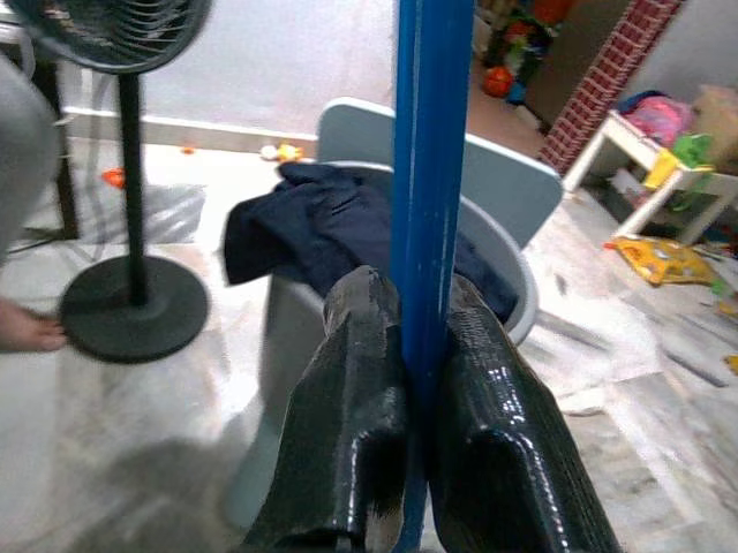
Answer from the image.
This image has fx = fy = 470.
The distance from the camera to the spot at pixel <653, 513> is 103.9 cm.
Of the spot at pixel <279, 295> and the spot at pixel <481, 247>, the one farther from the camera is the spot at pixel <481, 247>.
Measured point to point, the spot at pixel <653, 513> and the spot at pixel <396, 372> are 127.6 cm apart.
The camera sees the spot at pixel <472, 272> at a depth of 52.8 cm.
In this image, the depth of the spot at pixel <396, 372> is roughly 6.4 cm.
